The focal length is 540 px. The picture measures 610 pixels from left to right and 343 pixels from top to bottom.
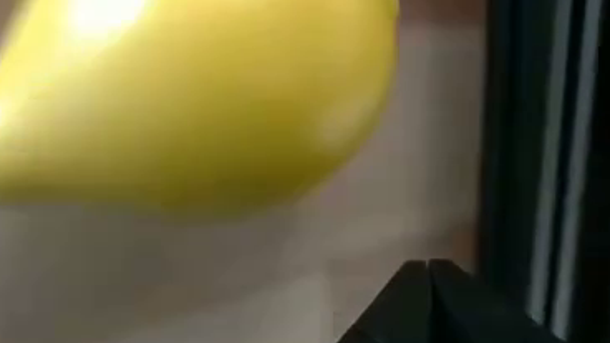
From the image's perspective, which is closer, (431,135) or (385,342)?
(385,342)

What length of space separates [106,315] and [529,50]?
0.104 meters

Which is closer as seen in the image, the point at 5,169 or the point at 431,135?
the point at 5,169

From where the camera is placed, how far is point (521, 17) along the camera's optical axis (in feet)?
0.393

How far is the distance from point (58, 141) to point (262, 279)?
54 millimetres

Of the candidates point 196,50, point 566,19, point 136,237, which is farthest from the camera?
point 566,19

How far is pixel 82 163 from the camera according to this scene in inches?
2.67

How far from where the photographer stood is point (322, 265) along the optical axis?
11.7cm

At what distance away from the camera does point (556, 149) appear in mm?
127

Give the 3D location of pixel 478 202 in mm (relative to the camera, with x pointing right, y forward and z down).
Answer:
(46, 137, 8)

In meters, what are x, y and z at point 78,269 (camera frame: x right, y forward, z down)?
(-0.037, 0.094, 0.016)

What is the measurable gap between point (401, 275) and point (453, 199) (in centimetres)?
4.6

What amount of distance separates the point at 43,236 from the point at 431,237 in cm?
8.4

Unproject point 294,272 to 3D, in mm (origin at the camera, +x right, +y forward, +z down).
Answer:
(-2, 114, 21)

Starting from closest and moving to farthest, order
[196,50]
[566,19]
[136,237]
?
[196,50], [136,237], [566,19]

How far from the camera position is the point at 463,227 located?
13.7 cm

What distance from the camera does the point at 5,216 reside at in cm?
8.8

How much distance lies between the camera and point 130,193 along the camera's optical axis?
7.1 centimetres

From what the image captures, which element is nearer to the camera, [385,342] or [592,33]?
[385,342]

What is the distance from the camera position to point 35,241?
0.090 meters

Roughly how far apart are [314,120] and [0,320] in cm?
6.0

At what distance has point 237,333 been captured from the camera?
0.111 metres
